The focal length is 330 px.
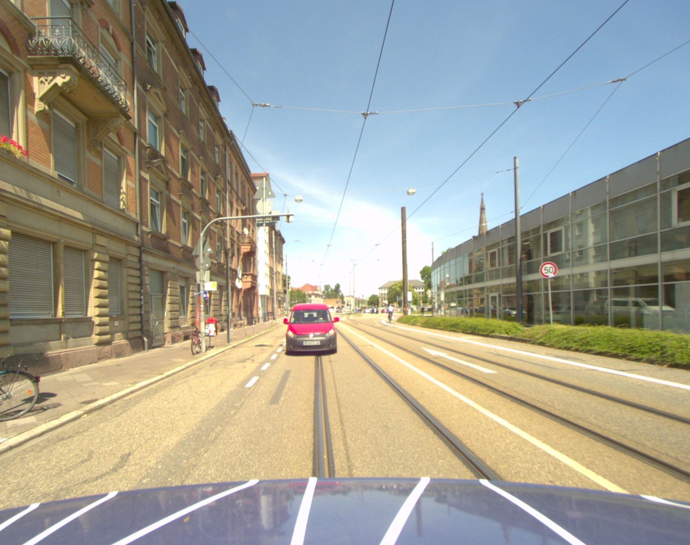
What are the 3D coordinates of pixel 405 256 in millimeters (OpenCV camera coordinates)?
(6448, -1599, 38171)

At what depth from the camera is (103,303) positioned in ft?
31.6

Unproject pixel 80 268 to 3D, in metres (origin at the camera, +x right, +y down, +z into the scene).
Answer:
(-7.83, -0.14, 9.17)

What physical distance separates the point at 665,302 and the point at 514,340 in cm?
666

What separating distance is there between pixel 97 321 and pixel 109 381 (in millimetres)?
3026

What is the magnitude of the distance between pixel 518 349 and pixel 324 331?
280 inches

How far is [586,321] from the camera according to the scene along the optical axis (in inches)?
778

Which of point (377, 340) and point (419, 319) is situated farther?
point (419, 319)

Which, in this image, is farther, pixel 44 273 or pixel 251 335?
pixel 251 335

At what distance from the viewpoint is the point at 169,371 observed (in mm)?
8612

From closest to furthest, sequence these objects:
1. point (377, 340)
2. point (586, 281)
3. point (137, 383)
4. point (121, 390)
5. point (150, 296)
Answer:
point (121, 390) < point (137, 383) < point (150, 296) < point (377, 340) < point (586, 281)

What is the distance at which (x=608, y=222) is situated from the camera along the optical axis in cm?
1666

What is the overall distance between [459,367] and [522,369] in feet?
4.77

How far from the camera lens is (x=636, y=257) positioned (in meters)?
15.1

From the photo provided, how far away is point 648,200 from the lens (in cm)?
1465

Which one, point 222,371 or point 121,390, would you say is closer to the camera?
point 121,390

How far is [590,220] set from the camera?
58.0ft

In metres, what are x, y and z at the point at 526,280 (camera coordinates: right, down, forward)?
(11.16, 0.64, 22.13)

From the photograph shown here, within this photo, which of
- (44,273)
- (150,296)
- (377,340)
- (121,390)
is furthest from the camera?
(377,340)

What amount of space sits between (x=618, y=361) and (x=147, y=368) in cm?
1302

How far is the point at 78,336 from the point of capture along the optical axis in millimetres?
8602

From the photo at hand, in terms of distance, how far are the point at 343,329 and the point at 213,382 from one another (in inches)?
700

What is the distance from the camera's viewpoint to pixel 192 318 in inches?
664
